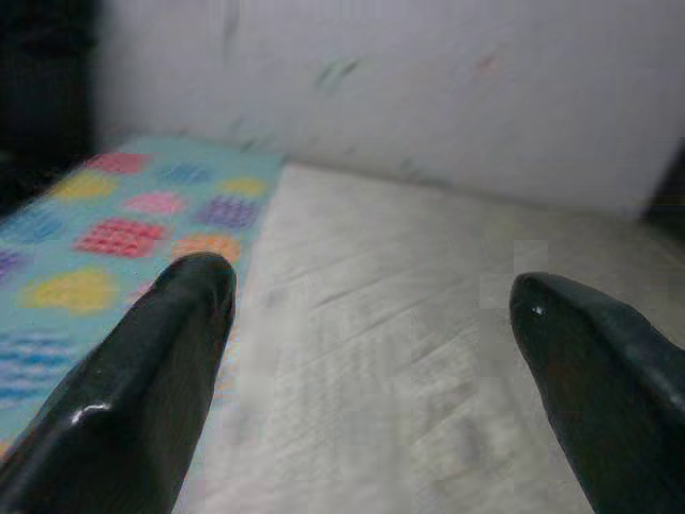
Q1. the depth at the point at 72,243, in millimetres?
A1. 783

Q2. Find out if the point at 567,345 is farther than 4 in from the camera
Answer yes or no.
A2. No.

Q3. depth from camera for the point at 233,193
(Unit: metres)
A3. 1.069

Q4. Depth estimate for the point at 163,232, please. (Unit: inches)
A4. 34.0

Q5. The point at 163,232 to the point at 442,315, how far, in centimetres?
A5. 56.9

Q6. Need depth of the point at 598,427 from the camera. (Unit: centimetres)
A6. 7.1

